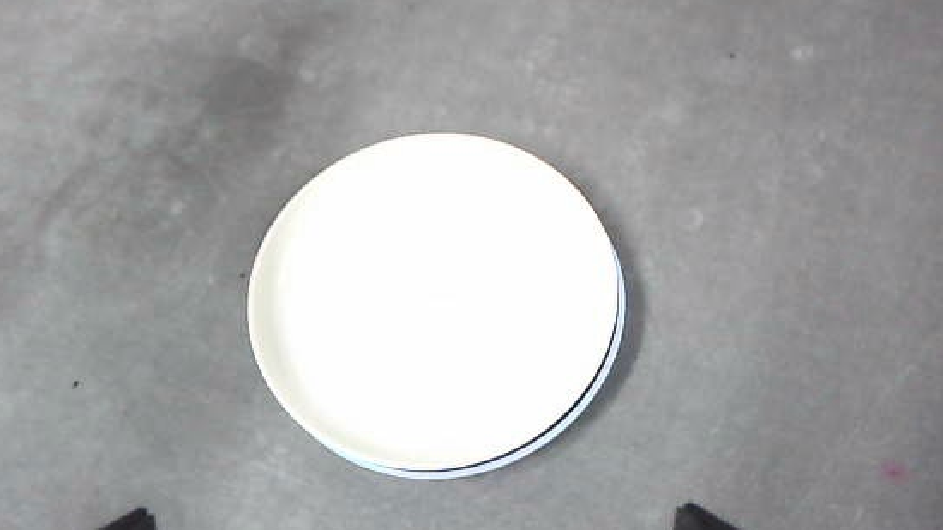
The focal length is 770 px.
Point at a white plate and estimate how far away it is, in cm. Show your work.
Location: (438, 280)
Endpoints: (310, 431), (563, 177)
Size in the image = √((563 − 310)² + (431 − 177)²) = 359 px
Real size ≈ 20.4 cm
Depth = focal length × real size ÷ size in the image = 770 × 20.4 ÷ 359 = 43.8 cm
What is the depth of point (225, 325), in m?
0.48
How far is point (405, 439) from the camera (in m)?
0.41
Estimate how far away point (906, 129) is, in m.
0.45
